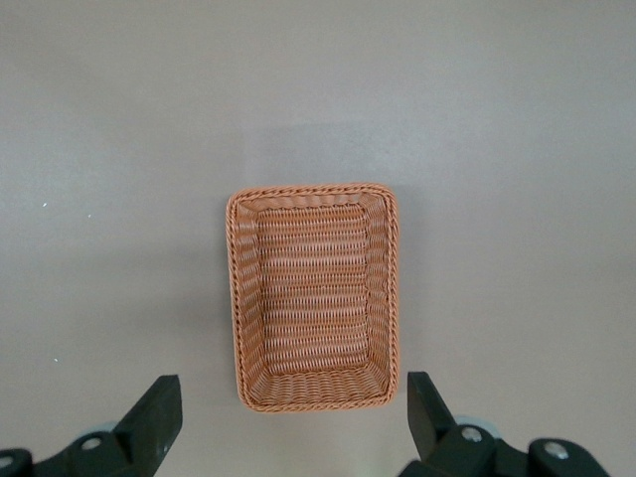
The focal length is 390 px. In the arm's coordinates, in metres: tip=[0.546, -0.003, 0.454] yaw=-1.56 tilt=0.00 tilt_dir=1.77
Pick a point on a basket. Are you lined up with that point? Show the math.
Basket: pixel (312, 248)
Spot straight below the gripper: (312, 245)
Gap right in the image ~ 0.001 m
Gap up in the image ~ -0.006 m
Image right, in the arm's axes = (cos(yaw), sin(yaw)) = (cos(-1.56), sin(-1.56)) = (0.011, -1.000)
Image up, in the arm's axes = (-sin(yaw), cos(yaw)) = (1.000, 0.011)
Move = gap right * image right + gap up * image up = 0.001 * (0.011, -1.000) + (-0.006) * (1.000, 0.011) = (-0.006, -0.001) m
Goal = tip + move = (0.546, -0.003) + (-0.006, -0.001) = (0.540, -0.004) m
Distance to move = sqrt((-0.006)**2 + (-0.001)**2) = 0.006 m
Lined up (within 0.02 m)? 0.006 < 0.02, so yes
